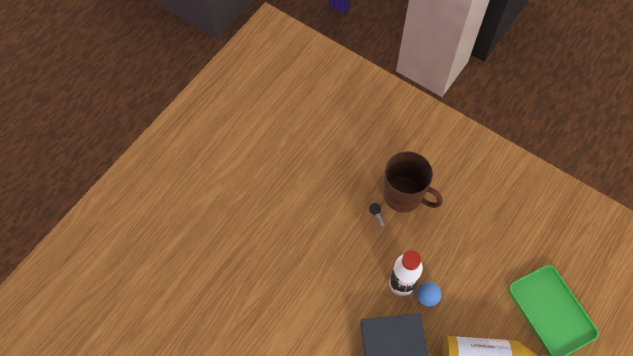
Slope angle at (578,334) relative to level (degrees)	0°
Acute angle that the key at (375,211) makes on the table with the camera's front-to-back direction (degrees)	29°
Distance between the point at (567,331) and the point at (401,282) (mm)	309 millimeters
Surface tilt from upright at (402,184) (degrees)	90°
